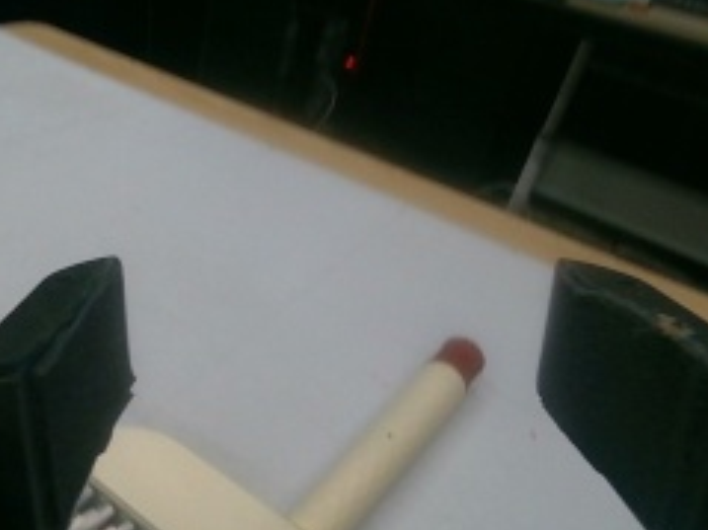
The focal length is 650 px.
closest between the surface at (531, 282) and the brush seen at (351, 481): the brush seen at (351, 481)
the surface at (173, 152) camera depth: 46cm
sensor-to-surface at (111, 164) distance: 42cm
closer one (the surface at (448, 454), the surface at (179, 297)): the surface at (448, 454)
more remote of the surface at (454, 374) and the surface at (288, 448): the surface at (454, 374)
